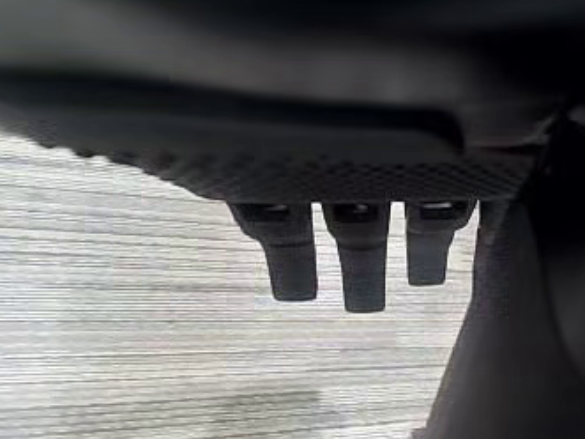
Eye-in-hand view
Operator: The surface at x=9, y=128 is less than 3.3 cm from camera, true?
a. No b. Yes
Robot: a.
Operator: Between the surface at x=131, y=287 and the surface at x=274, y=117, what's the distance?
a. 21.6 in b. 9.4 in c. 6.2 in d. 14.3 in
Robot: a.
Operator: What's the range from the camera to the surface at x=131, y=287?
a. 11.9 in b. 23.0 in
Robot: b.
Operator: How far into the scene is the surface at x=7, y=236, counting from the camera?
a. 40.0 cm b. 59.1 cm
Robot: b.
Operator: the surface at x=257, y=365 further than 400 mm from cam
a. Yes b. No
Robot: a.
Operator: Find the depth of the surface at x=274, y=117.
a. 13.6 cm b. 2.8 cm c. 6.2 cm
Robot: c.
